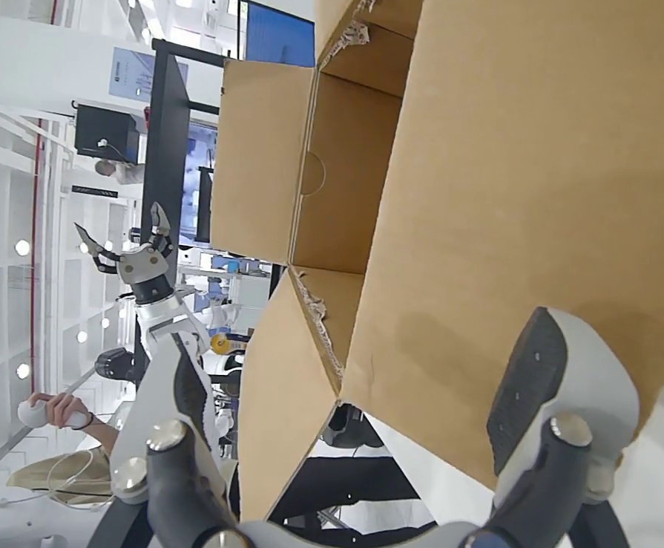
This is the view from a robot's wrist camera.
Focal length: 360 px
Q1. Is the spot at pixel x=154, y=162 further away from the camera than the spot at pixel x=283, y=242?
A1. yes

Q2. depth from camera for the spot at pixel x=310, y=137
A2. 43.8 cm

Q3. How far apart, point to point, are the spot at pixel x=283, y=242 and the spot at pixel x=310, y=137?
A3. 13.2 cm

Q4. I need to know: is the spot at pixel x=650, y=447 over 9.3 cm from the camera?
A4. yes

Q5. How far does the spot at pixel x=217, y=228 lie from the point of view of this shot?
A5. 49.1 cm

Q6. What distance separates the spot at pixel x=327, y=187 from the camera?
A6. 45.7 cm

